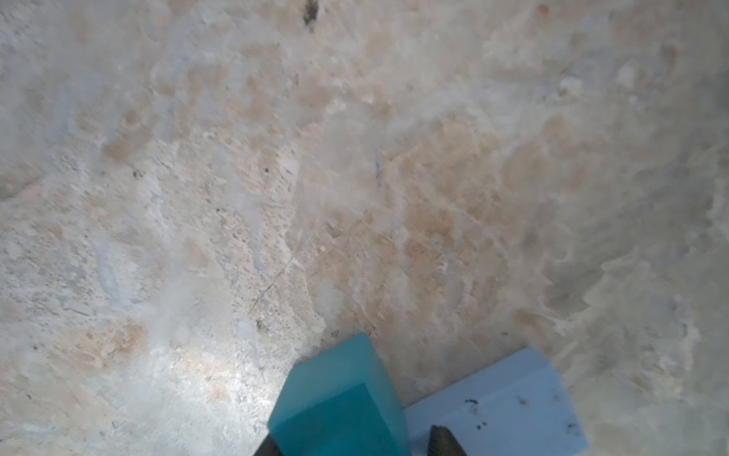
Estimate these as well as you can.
Operator: Tell me if the surface at (161, 281) is nearer to the camera than 200 mm. Answer in JSON.
Robot: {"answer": true}
Operator: I want to know how far the surface at (633, 129) is from the camera. Give it in millimeters. Answer in JSON.
Robot: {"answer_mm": 103}
Operator: distance the surface at (155, 18) and the surface at (606, 33)
Give it in millimeters. Answer in JSON.
Robot: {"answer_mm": 131}
Operator: Say the depth of the surface at (459, 136). Give it in millimeters. Answer in JSON.
Robot: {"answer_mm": 103}
Operator: depth of the surface at (642, 361)
Give it in millimeters. Answer in JSON.
Robot: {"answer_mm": 108}
